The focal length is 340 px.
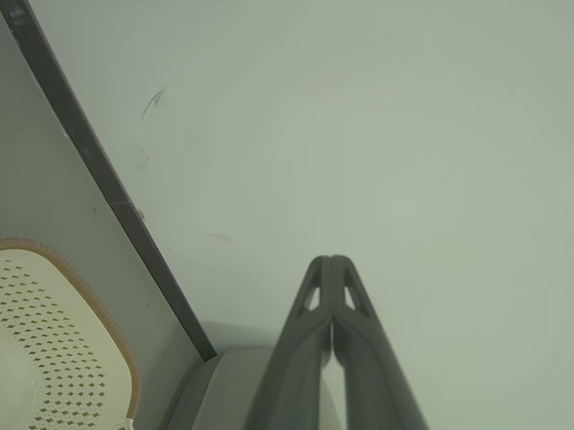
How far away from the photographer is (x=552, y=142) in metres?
0.419

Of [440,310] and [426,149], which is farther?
[440,310]

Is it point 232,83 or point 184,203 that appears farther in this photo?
point 184,203

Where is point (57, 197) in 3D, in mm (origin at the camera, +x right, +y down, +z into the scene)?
(-345, -26, 557)

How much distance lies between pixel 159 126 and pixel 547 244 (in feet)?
2.160

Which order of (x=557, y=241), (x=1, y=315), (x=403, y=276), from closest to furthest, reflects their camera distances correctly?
(x=1, y=315) → (x=557, y=241) → (x=403, y=276)

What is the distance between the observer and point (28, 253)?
36.5cm

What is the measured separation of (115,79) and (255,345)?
2.070 ft

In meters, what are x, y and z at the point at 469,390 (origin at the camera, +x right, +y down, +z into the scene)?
(0.415, 0.404, 0.724)

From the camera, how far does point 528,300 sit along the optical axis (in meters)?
0.594

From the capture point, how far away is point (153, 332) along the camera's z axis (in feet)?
2.433

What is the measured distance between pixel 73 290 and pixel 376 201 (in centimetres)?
42.6

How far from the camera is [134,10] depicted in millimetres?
461

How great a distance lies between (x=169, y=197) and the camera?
0.637 metres

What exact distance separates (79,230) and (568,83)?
2.420ft

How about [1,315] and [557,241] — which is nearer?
[1,315]

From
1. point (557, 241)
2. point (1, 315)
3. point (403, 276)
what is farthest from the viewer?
point (403, 276)

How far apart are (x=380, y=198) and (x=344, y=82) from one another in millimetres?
194

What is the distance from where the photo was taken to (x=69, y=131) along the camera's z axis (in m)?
0.579

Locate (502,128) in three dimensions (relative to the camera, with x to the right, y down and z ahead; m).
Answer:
(0.291, -0.118, 0.428)

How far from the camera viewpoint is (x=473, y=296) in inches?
24.30

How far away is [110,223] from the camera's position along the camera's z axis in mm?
655

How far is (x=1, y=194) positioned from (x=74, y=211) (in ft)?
0.375
